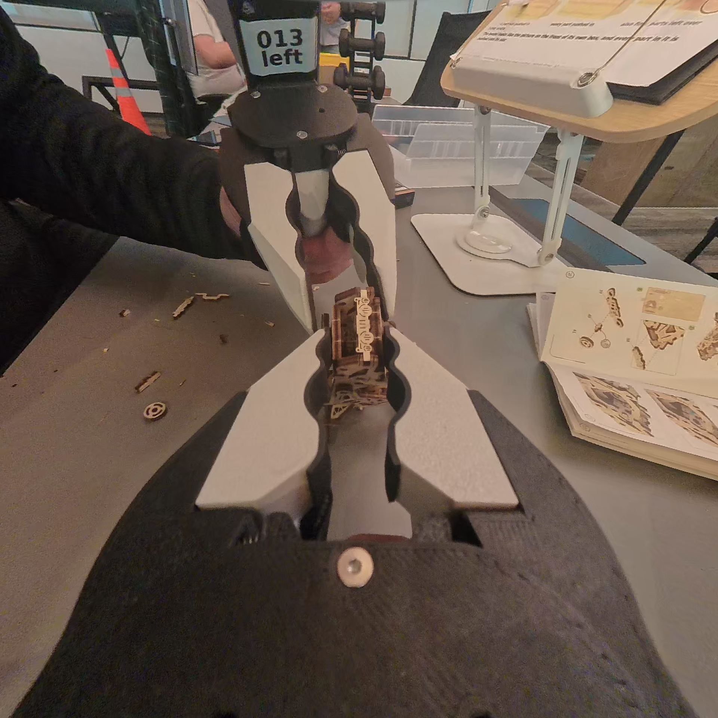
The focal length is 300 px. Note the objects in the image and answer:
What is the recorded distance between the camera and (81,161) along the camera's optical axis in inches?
10.15

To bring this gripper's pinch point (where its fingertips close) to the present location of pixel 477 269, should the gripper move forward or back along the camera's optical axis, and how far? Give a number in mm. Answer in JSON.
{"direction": "forward", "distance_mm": 216}

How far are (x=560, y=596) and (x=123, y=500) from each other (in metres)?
0.20

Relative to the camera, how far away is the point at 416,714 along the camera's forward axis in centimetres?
3.6

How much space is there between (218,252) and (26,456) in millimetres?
208

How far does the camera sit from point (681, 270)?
40.9 cm

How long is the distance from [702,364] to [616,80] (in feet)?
0.75

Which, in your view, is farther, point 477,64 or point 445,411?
point 477,64

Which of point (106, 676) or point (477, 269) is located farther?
point (477, 269)

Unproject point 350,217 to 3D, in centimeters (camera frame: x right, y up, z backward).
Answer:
(-0.5, 8.1, -17.3)

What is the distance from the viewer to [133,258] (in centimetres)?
34.1

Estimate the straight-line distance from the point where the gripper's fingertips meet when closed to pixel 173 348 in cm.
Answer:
18.2

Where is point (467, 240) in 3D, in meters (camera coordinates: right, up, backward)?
(0.148, 0.162, -0.410)

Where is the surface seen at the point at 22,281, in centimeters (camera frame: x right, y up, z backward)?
(-28.4, 6.6, -25.4)

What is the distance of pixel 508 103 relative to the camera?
290 mm

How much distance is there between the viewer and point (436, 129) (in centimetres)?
51.4

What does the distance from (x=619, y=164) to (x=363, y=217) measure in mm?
3648

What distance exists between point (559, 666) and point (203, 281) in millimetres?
360

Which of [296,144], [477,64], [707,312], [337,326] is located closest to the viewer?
[337,326]

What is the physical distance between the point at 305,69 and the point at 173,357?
0.709 ft

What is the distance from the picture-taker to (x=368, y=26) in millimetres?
3238

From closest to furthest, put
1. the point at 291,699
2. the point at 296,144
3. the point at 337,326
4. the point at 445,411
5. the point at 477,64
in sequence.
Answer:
1. the point at 291,699
2. the point at 445,411
3. the point at 337,326
4. the point at 296,144
5. the point at 477,64

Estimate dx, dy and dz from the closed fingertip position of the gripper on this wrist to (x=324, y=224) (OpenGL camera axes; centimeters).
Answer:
(-2.5, 7.8, -5.5)

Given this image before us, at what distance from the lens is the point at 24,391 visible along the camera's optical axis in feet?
0.69

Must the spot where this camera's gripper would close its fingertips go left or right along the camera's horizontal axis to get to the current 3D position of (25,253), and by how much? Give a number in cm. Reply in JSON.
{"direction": "left", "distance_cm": 28.6}

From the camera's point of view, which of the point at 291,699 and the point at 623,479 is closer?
the point at 291,699

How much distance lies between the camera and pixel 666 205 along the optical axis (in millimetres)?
2718
